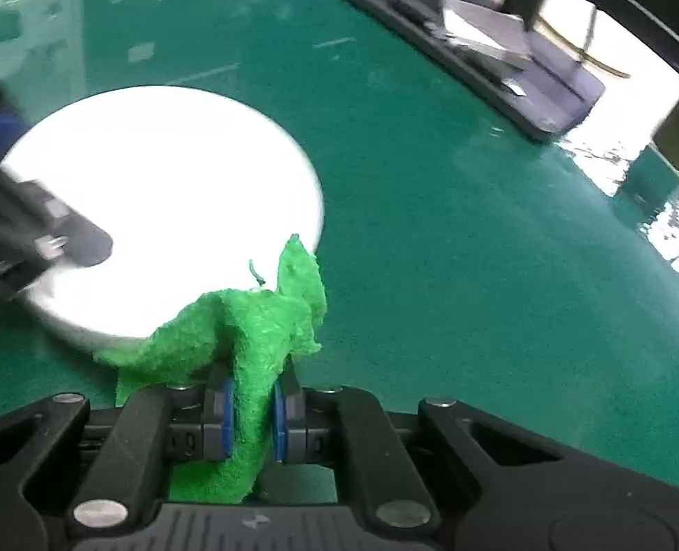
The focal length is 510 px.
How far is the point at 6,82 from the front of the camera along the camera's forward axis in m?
0.24

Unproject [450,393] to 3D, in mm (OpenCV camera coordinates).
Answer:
(49, 51, 218)

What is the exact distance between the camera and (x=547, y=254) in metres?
0.29

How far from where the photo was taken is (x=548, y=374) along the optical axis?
24.0 cm

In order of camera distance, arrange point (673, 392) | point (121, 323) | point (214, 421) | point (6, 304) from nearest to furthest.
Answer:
1. point (214, 421)
2. point (121, 323)
3. point (6, 304)
4. point (673, 392)

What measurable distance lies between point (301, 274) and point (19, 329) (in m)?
0.12

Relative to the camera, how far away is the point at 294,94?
0.990 ft

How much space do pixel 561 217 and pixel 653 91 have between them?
1.798ft

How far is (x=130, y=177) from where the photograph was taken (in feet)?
0.63

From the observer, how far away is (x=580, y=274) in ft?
0.94

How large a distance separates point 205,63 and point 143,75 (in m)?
0.04

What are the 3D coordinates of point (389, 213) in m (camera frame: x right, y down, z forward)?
(0.026, -0.032, 0.267)

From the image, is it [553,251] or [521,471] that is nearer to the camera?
[521,471]

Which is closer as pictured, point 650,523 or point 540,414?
point 650,523

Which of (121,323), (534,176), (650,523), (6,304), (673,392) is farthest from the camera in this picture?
(534,176)

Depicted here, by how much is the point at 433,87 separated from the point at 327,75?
0.269 ft

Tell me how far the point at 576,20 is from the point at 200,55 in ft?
2.25

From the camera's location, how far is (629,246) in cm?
32.1

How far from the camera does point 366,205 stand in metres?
0.27

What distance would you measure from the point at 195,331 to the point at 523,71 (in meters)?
0.38

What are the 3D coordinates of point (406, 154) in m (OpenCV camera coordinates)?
(0.041, -0.070, 0.299)

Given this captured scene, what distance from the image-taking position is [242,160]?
19.7 centimetres

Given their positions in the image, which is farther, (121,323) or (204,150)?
(204,150)
